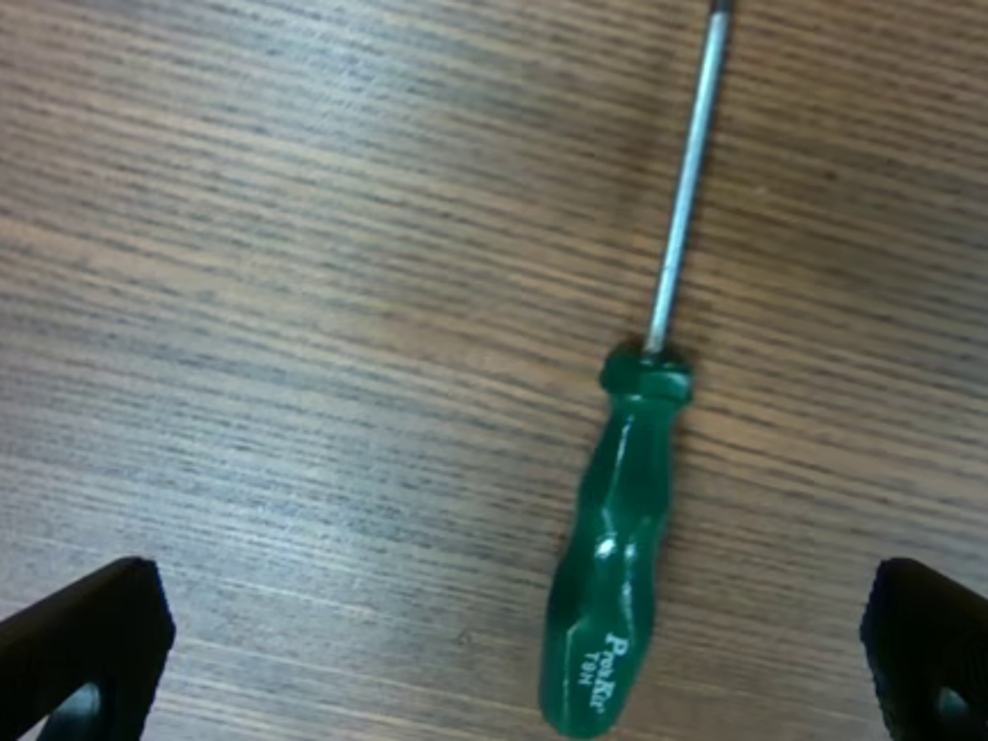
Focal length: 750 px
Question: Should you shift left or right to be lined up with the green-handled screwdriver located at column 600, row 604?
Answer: Going by the photo, right.

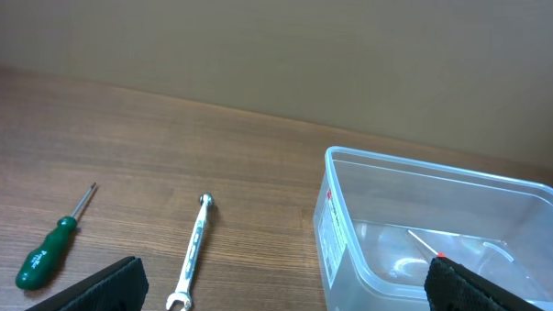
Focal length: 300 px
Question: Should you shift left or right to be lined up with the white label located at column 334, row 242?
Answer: Going by the photo, right.

